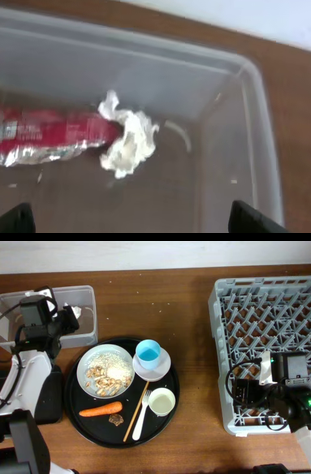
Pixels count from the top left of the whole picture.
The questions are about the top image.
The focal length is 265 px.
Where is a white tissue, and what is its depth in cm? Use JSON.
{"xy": [129, 141], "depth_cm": 24.5}
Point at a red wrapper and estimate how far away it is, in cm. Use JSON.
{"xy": [40, 134], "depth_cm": 23.9}
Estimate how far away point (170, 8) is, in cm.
35.3
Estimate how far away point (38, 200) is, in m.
0.235
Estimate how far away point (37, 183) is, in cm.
24.0
